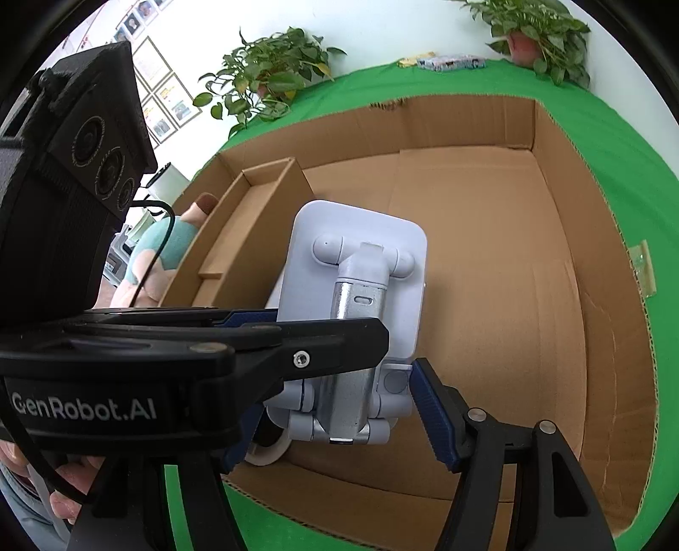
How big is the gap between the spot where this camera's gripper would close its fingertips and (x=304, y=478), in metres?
0.09

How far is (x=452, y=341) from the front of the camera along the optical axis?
0.542 feet

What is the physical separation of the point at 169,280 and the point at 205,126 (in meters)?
1.45

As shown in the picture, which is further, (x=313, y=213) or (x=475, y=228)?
(x=475, y=228)

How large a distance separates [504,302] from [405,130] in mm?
218

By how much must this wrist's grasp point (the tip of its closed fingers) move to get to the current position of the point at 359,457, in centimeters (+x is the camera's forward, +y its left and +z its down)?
(1.7, -1.3, 7.3)

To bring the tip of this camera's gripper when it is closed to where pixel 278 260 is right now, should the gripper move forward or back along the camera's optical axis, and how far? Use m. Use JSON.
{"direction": "forward", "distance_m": 0.104}

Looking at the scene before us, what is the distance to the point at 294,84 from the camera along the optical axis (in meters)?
0.63

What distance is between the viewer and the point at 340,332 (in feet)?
0.29

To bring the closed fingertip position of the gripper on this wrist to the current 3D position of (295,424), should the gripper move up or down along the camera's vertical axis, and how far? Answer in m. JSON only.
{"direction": "down", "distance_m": 0.024}

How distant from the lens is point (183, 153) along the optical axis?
1331 mm

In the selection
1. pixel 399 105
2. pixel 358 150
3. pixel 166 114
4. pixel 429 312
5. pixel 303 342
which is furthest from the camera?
pixel 166 114

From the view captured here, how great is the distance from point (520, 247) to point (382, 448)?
0.619 feet

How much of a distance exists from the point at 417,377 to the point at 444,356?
0.224ft

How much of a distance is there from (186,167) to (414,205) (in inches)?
72.72

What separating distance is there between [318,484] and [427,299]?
153 mm

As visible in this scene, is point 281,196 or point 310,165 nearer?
point 281,196

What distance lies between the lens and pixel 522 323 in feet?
0.49

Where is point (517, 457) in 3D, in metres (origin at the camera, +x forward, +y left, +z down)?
(0.060, -0.063, 0.058)

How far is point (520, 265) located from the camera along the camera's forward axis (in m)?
0.17

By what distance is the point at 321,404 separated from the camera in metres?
0.11

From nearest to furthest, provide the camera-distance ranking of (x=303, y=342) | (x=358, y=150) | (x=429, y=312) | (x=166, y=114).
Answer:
(x=303, y=342) < (x=429, y=312) < (x=358, y=150) < (x=166, y=114)

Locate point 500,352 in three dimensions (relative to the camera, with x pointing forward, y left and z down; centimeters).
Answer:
(14.7, -11.0, 4.1)

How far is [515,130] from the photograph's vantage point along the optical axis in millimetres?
195

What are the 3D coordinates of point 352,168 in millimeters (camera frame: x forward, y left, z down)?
(310, -19, -160)

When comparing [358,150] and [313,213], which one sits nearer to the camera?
[313,213]

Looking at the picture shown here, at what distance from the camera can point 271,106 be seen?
675mm
